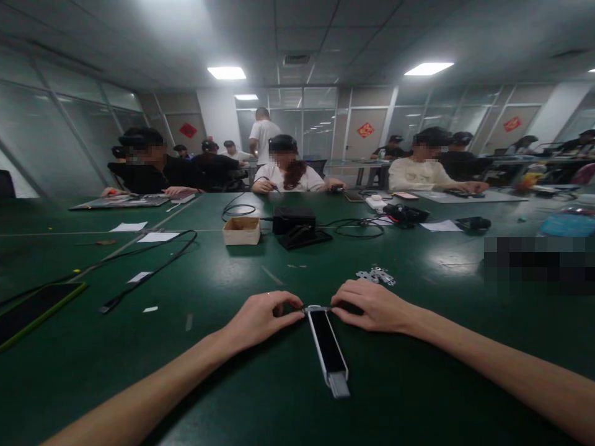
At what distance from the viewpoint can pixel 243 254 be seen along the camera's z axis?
1.772 feet

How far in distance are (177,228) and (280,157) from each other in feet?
2.92

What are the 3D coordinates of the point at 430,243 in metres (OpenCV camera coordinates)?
(0.398, 0.082, 0.612)

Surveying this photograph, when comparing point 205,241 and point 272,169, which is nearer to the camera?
point 205,241

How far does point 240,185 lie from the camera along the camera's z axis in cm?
298.6

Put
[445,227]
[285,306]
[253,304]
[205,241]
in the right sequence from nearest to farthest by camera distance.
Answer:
[253,304] < [285,306] < [205,241] < [445,227]

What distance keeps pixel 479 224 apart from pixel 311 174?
3.179 ft

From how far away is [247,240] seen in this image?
22.37 inches

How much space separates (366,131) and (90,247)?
20.425ft

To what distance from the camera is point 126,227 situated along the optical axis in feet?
2.28

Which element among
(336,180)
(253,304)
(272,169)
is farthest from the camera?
(272,169)

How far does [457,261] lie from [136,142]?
67.87 inches

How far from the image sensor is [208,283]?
415 mm

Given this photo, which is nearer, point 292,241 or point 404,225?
point 292,241

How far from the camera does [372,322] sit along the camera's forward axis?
11.41 inches

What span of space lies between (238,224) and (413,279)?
53.7 cm

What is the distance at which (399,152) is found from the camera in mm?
3846

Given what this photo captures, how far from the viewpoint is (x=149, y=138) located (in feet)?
3.84

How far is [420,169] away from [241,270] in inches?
61.90

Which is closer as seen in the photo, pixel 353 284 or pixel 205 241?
pixel 353 284

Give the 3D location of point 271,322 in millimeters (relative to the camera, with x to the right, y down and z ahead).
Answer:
(-38, 189, 277)

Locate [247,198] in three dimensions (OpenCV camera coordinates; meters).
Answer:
(-0.283, -0.184, 1.096)

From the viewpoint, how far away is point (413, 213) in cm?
76.5
